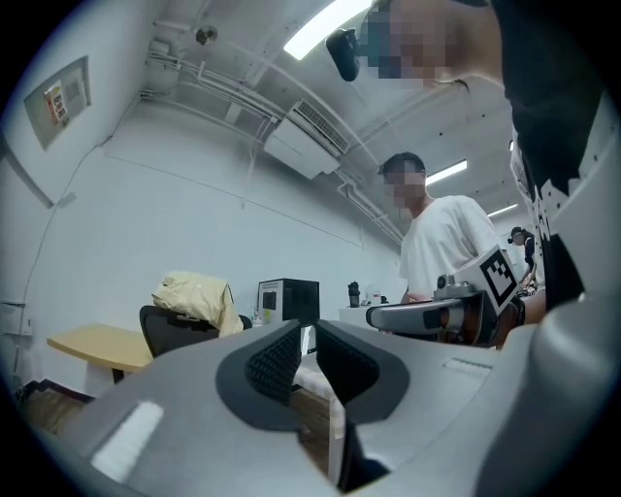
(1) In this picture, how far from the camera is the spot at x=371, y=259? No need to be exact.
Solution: 334 cm
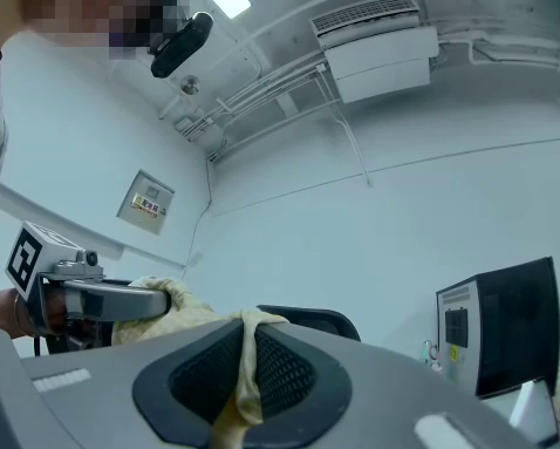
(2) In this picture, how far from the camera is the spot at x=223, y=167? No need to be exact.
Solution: 238 cm
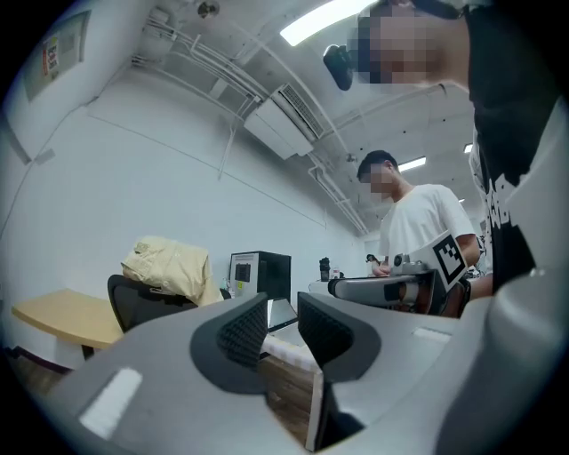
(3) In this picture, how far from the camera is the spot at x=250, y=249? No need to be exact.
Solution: 150 cm
